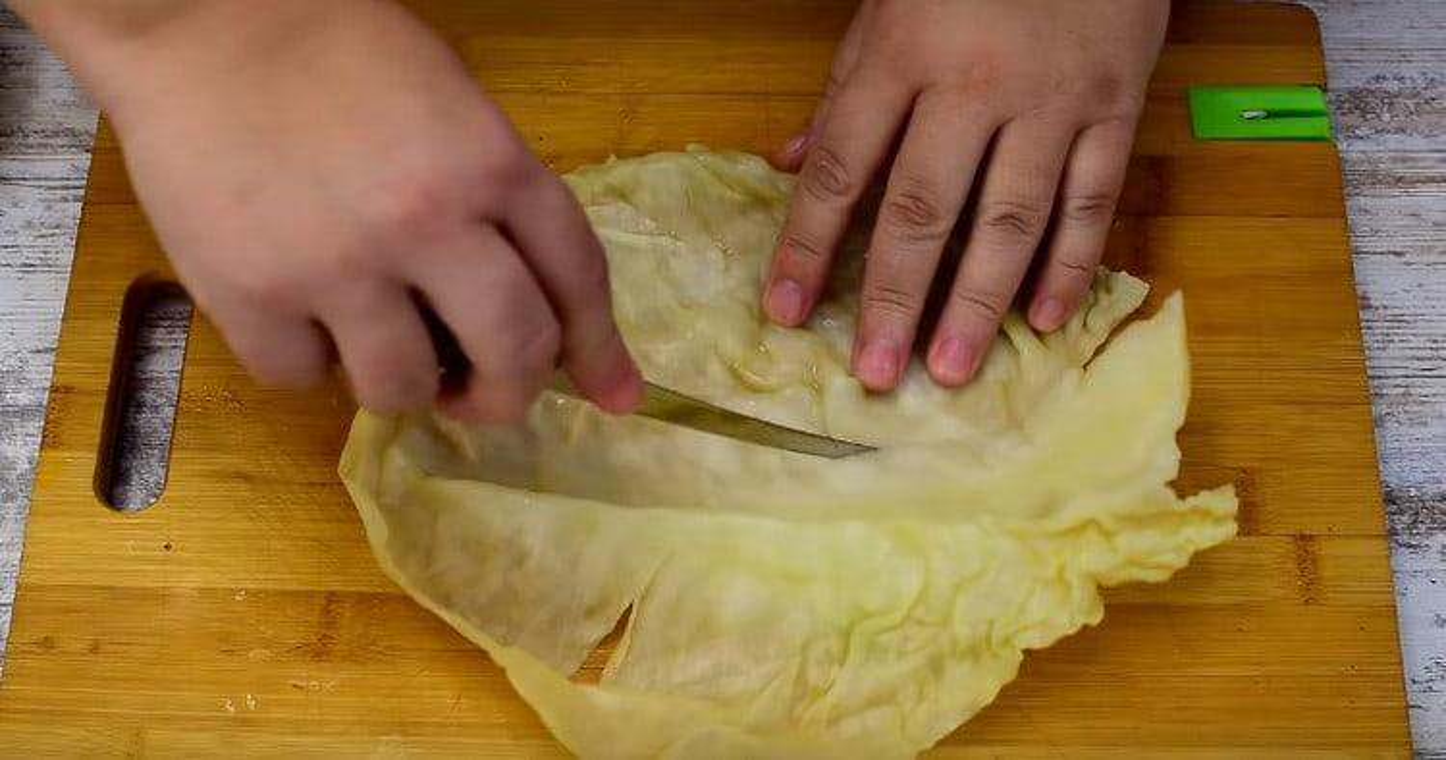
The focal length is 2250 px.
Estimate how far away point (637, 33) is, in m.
0.753
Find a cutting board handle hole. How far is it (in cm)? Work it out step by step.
Location: (143, 394)
Edge pixels: (124, 510), (160, 280)
Size in pixels = sqrt((160 - 124)^2 + (510 - 280)^2) = 233 px
Real size ≈ 7.4 cm
Depth = focal length * real size / size in pixels = 2250 * 7.4 / 233 = 71.5 cm
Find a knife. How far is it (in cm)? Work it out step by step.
Location: (664, 404)
Edge pixels: (432, 346), (872, 450)
Size in pixels = sqrt((872 - 432)^2 + (450 - 346)^2) = 452 px
Real size ≈ 13.8 cm
Depth = focal length * real size / size in pixels = 2250 * 13.8 / 452 = 68.7 cm
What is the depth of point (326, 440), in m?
0.690
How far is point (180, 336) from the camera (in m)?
0.729
